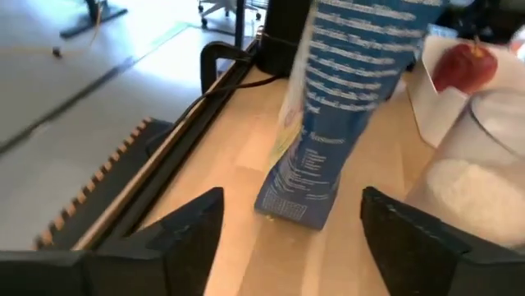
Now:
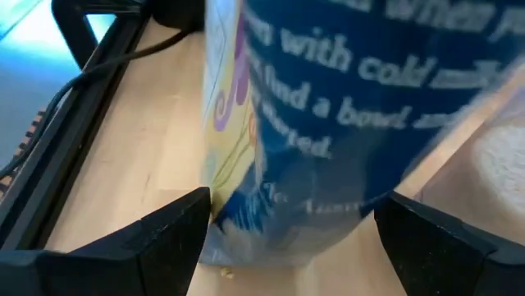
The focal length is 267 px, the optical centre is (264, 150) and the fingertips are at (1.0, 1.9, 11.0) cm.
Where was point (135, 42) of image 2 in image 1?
[242, 78]
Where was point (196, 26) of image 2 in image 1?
[282, 75]
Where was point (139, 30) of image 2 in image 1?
[246, 72]
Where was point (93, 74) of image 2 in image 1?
[216, 92]
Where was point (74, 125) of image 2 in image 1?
[199, 121]
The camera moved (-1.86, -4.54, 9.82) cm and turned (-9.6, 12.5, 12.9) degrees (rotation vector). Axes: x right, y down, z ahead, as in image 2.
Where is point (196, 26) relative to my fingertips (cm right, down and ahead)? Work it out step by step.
Same point in image 1: (282, 75)
Lens distortion: small
Without the rotation = (282, 75) rotated by (9.6, -12.5, -12.9) degrees = (199, 27)
Disparity in x = 199 - 196 = 3 px, too small to triangulate
Estimated depth ≈ 30.1 cm
Right of the camera ≈ -7.8 cm
Down from the camera ≈ -14.1 cm
Offset = (right, down, depth) - fingertips = (-7.8, -14.1, 30.1) - (1.0, 1.9, 11.0) = (-8.8, -16.0, 19.1) cm
Between the fingers? no
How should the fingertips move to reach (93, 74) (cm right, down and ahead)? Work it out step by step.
Same point in image 1: (216, 92)
Lens distortion: small, but the shift is too small to rely on once the turn is undone
Estimated depth ≈ 22.0 cm
Right of the camera ≈ -14.4 cm
Down from the camera ≈ -6.4 cm
Offset = (right, down, depth) - fingertips = (-14.4, -6.4, 22.0) - (1.0, 1.9, 11.0) = (-15.4, -8.3, 11.0) cm
Between the fingers? no
